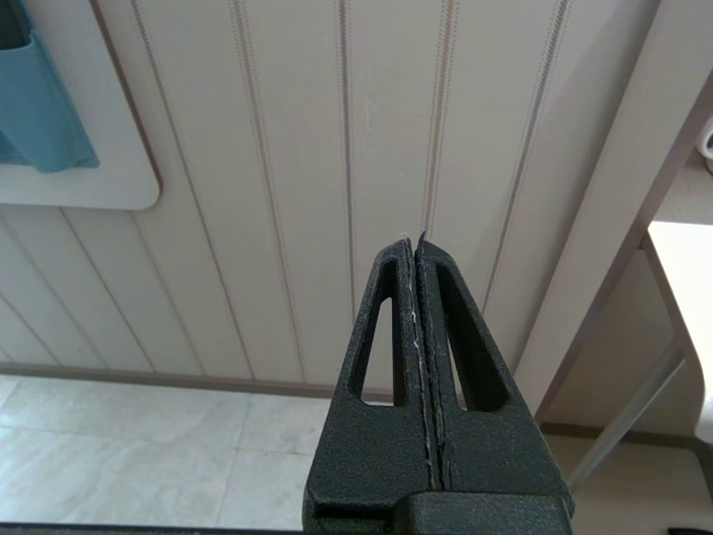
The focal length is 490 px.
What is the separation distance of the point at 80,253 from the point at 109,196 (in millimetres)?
186

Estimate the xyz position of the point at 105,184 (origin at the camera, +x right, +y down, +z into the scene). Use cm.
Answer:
(-37.8, -12.6, 75.1)

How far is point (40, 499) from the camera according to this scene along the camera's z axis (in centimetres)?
101.9

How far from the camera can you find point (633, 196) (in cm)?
49.7

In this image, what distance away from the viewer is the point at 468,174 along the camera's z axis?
2.277ft

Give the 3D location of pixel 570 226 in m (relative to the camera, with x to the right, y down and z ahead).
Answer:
(0.328, -0.062, 0.737)

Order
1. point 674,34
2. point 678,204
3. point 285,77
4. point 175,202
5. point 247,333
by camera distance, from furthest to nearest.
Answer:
point 247,333, point 175,202, point 285,77, point 678,204, point 674,34

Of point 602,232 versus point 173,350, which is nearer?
point 602,232

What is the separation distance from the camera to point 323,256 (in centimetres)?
84.1

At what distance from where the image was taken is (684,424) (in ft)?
3.34

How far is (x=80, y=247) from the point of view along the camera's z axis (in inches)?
34.63

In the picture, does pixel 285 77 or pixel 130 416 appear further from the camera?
pixel 130 416

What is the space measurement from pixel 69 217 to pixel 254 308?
0.35 m

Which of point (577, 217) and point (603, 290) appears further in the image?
point (577, 217)

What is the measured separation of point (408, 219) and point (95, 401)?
0.89 metres

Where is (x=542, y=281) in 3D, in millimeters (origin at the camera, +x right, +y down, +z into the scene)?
(320, 25, 826)

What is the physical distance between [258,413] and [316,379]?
0.16m

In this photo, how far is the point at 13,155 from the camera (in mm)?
722

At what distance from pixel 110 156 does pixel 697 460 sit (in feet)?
4.20

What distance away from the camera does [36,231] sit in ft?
2.82

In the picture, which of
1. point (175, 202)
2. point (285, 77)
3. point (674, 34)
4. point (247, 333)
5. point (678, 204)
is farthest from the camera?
point (247, 333)

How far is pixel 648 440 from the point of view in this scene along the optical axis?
106.5 cm

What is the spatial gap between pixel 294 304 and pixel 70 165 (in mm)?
429
